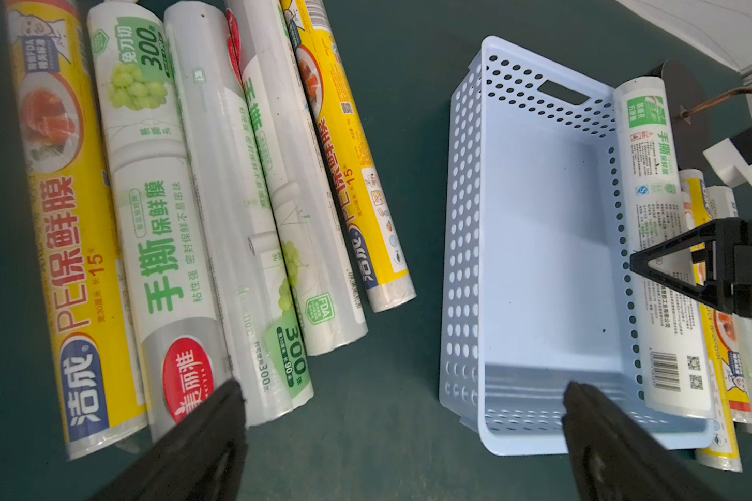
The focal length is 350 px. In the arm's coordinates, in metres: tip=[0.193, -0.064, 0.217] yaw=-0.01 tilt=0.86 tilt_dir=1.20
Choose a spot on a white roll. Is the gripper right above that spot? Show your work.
White roll: at (268, 360)
Where the gripper would land: (313, 358)
Offset right in the picture ≈ -0.035 m
Offset up in the picture ≈ 0.003 m
Picture right, in the arm's axes = (cos(yaw), sin(yaw)) = (cos(-0.01), sin(-0.01)) = (1.000, -0.010)
Picture up, in the arm's axes = (-sin(yaw), cos(yaw)) = (0.010, 1.000)
Move = offset right * picture right + offset up * picture up = -0.035 * (1.000, -0.010) + 0.003 * (0.010, 1.000) = (-0.035, 0.003) m
New position = tip + move = (0.193, -0.064) + (-0.035, 0.003) = (0.158, -0.061) m
Length of the move = sqrt((-0.035)^2 + 0.003^2) = 0.035 m
Lined up (within 0.02 m)? 0.035 >= 0.02, so no
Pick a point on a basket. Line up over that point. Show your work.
Basket: at (540, 325)
Where the gripper would land: (313, 358)
Offset right in the picture ≈ 0.234 m
Offset up in the picture ≈ 0.024 m
Picture right, in the arm's axes = (cos(yaw), sin(yaw)) = (cos(-0.01), sin(-0.01)) = (1.000, -0.010)
Picture up, in the arm's axes = (-sin(yaw), cos(yaw)) = (0.010, 1.000)
Move = offset right * picture right + offset up * picture up = 0.234 * (1.000, -0.010) + 0.024 * (0.010, 1.000) = (0.234, 0.022) m
New position = tip + move = (0.193, -0.064) + (0.234, 0.022) = (0.427, -0.042) m
Length of the move = sqrt(0.234^2 + 0.022^2) = 0.235 m
Lined up before the move (within 0.02 m)? 0.235 >= 0.02, so no
